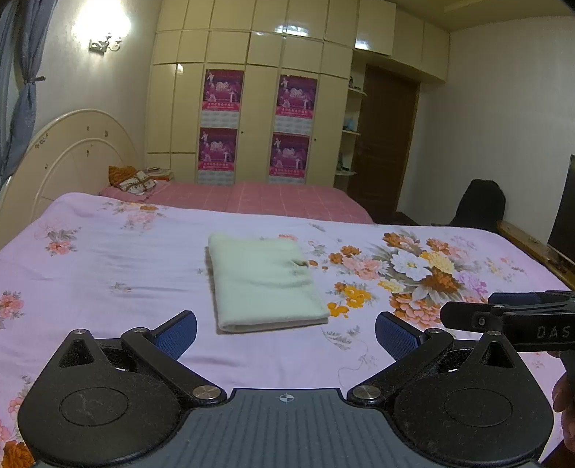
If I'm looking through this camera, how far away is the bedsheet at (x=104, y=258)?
522 millimetres

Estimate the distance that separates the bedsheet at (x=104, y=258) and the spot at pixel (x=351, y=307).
563 millimetres

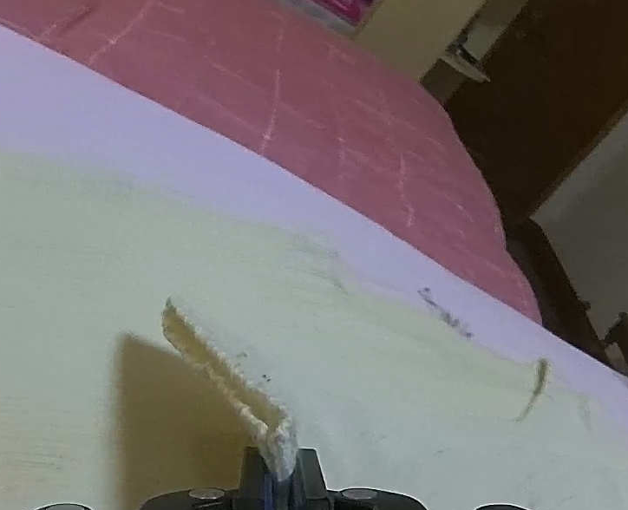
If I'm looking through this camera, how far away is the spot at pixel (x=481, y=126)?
3053 millimetres

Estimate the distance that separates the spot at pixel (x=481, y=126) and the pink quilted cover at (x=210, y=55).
2190 millimetres

